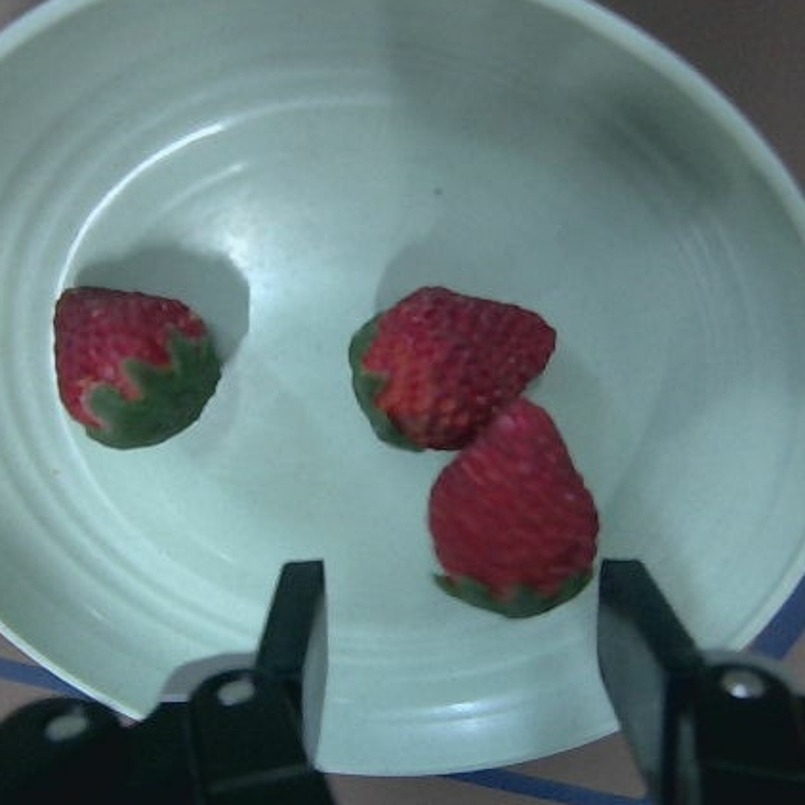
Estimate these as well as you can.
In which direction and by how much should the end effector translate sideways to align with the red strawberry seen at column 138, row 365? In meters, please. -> 0.061 m to the left.
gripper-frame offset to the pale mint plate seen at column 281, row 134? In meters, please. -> 0.033 m to the left, 0.083 m up, 0.018 m forward.
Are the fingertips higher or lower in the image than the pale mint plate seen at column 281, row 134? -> Lower.
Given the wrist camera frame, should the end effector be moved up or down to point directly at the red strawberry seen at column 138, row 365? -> Up.
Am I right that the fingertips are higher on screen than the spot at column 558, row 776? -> Yes.
